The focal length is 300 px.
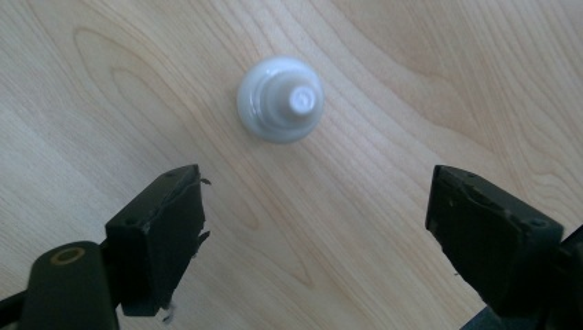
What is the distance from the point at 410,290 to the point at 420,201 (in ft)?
0.190

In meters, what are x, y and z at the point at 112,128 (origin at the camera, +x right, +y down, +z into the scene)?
(-0.084, -0.017, 0.140)

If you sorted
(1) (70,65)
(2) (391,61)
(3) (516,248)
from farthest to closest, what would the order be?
1. (2) (391,61)
2. (1) (70,65)
3. (3) (516,248)

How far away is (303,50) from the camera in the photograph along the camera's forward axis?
147 mm

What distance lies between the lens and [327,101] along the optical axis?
0.505 feet

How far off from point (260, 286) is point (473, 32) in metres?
0.181

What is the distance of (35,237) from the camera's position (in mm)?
144

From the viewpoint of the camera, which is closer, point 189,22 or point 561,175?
point 189,22

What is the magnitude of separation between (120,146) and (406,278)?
0.176 m

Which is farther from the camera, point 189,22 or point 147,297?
point 189,22

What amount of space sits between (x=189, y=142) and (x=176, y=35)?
5.0 centimetres

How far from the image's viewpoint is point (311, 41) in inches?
5.79

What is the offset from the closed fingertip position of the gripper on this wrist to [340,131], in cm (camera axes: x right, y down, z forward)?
(1.7, -2.4, 4.6)

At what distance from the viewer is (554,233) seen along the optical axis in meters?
0.060

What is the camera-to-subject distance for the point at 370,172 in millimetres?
165

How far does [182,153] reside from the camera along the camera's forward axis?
147 mm

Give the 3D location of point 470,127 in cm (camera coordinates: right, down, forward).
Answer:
(10.3, -2.1, 17.0)

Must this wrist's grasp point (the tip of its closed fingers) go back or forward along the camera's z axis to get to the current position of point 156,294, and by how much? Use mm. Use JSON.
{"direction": "back", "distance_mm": 45}

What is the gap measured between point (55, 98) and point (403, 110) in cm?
17.0

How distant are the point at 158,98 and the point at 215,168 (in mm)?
42

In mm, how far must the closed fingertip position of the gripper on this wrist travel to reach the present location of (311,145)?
48

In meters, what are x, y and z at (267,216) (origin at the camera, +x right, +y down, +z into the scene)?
(-0.013, 0.028, 0.160)

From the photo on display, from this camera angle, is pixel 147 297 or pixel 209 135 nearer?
pixel 147 297

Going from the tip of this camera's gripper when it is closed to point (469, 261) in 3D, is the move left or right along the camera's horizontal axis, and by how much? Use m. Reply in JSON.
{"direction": "right", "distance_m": 0.038}

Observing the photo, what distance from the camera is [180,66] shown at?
5.50 inches

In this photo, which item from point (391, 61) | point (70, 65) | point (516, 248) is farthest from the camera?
point (391, 61)

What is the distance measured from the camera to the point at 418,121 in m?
0.164
